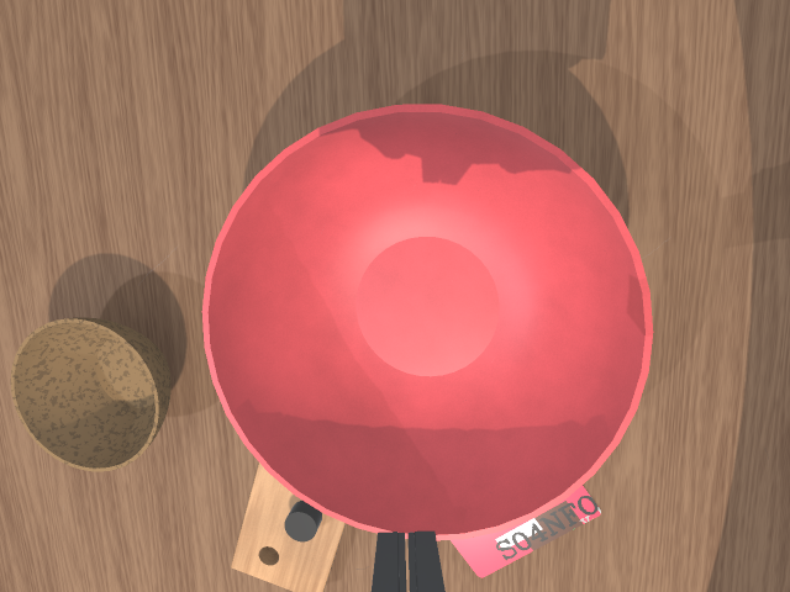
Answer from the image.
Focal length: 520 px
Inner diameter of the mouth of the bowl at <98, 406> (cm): 8.4
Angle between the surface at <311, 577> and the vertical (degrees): 90
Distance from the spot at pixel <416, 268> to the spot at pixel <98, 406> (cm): 21.6
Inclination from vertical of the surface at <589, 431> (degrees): 19
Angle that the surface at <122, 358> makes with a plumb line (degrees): 90
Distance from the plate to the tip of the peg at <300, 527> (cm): 1.2
